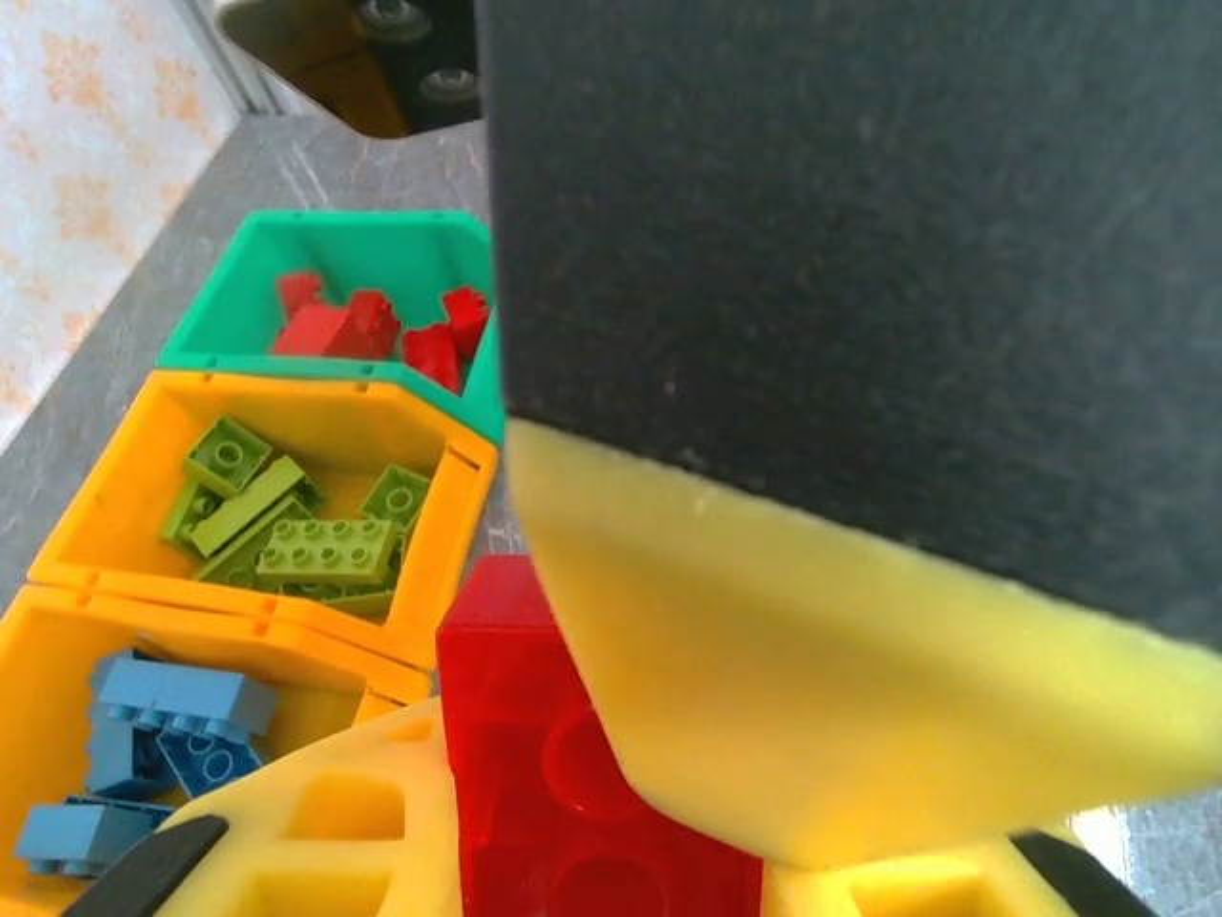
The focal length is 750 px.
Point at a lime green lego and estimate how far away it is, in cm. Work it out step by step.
Location: (231, 453)
Opposite edges: (205, 486), (247, 431)
Apparent span = sqrt((247 - 205)^2 + (486 - 431)^2) = 69 px
Real span ≈ 3.6 cm
Distance from the camera = focal length * real span / apparent span = 750 * 3.6 / 69 = 39.1 cm
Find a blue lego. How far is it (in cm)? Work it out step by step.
Location: (149, 696)
Opposite edges: (99, 689), (271, 712)
Apparent span = sqrt((271 - 99)^2 + (712 - 689)^2) = 174 px
Real span ≈ 7.2 cm
Distance from the camera = focal length * real span / apparent span = 750 * 7.2 / 174 = 31.0 cm
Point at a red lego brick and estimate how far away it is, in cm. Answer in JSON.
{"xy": [558, 839], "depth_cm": 6.5}
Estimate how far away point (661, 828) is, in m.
0.064
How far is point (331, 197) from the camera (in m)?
0.579
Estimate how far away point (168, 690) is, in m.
0.316
